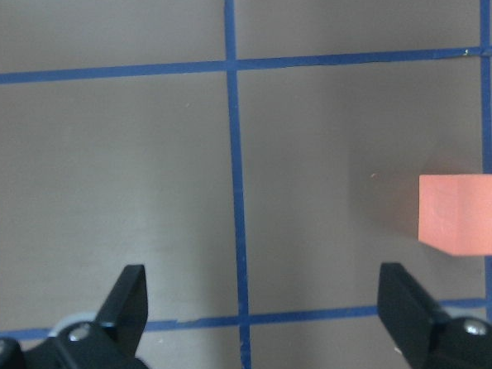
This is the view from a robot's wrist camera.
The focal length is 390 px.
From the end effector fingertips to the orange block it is 233 millimeters.
